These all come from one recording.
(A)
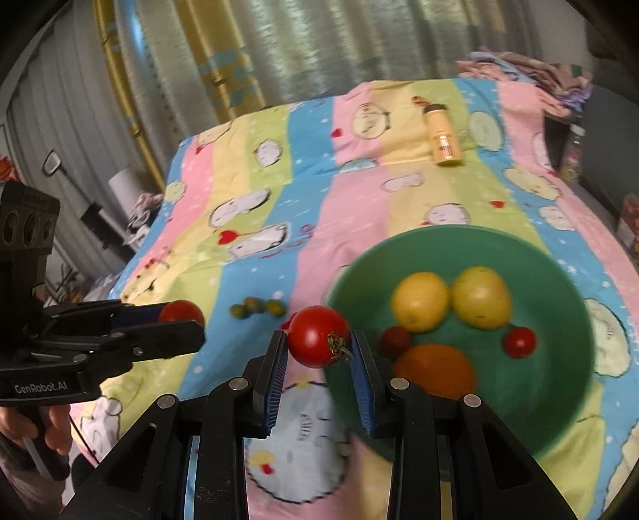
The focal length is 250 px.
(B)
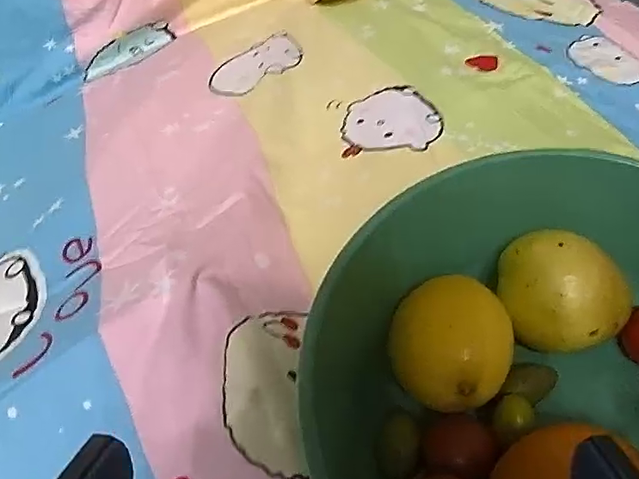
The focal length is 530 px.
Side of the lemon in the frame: right.
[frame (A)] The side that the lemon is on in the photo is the right.
